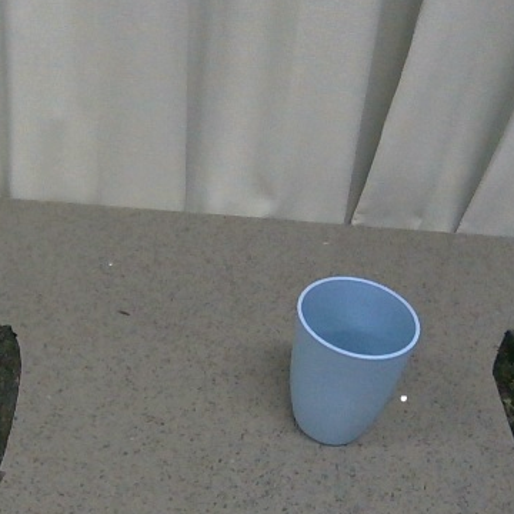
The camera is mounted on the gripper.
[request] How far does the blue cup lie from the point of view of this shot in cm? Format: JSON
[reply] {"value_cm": 34.1}
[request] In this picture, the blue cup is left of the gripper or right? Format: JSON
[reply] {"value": "right"}
